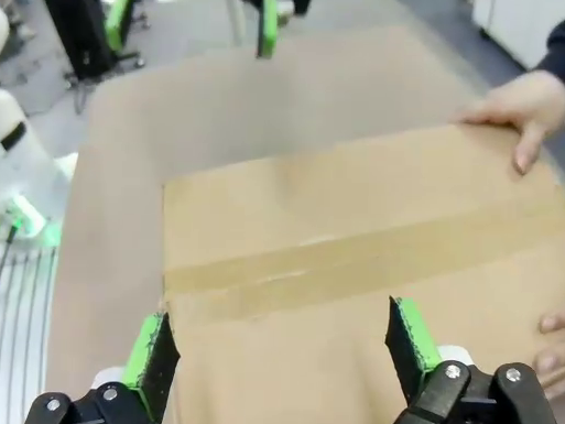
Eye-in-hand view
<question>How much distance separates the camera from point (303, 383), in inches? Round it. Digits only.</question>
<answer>9</answer>
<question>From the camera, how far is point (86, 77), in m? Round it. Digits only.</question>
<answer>2.25</answer>
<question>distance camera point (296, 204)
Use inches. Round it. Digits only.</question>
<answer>12</answer>
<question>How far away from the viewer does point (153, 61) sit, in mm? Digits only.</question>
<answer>2414</answer>
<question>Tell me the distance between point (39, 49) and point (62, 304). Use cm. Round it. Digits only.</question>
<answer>360</answer>
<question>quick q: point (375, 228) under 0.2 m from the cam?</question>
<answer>No</answer>
